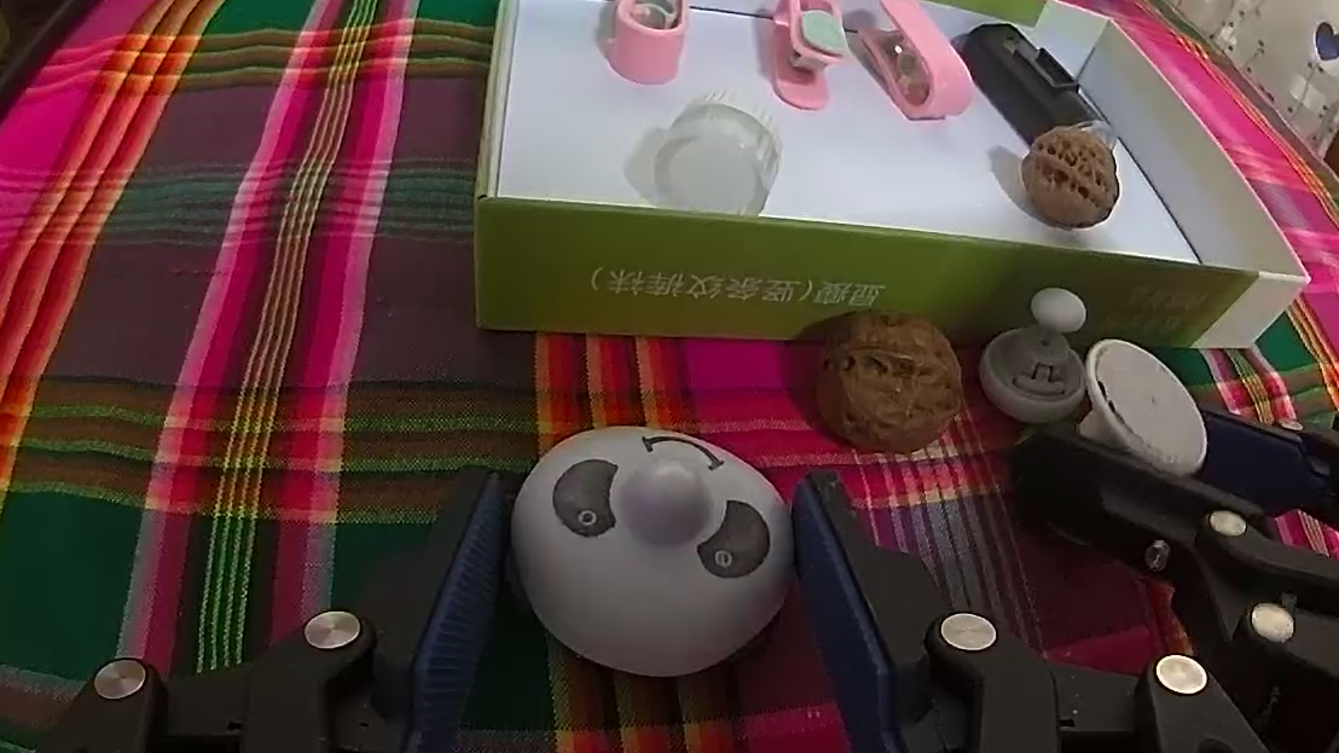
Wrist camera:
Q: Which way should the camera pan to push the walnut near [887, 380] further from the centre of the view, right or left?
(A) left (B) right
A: A
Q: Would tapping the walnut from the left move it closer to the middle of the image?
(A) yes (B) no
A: B
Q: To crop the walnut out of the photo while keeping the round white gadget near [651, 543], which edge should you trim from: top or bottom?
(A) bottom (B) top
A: B
